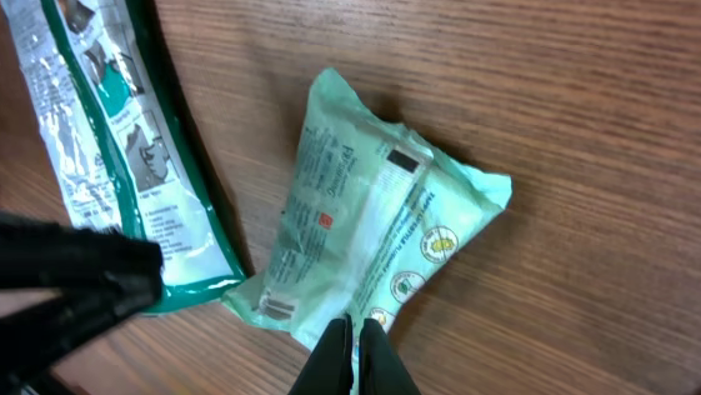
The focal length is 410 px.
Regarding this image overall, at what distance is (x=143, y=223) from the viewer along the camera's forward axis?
0.825 ft

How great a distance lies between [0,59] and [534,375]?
0.42m

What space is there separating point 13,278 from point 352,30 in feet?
0.47

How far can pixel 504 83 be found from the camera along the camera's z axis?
0.465 ft

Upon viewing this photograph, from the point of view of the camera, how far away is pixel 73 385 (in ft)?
1.34

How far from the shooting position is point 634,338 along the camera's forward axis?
0.467 feet

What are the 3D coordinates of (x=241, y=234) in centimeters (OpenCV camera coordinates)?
(-6.1, 2.1, 22.8)

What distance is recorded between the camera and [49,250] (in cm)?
12.7

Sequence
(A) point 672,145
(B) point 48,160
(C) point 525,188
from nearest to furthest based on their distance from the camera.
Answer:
(A) point 672,145
(C) point 525,188
(B) point 48,160

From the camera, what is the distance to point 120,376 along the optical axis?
34.9 cm

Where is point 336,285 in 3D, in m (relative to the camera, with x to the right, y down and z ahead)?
(-0.005, 0.036, 0.165)

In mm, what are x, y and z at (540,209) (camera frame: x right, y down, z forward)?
(69, 4, 147)

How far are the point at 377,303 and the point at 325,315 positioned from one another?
1.34 inches

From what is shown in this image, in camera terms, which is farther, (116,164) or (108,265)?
(116,164)

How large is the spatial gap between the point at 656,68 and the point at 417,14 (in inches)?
3.14

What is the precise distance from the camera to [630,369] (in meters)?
0.15

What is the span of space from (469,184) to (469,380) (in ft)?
0.31

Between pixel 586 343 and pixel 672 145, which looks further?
pixel 586 343

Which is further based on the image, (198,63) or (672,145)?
(198,63)

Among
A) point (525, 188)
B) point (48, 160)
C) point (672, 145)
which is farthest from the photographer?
point (48, 160)

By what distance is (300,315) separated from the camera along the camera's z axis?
174mm

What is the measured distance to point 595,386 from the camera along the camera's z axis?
0.503ft

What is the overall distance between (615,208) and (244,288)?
152 millimetres
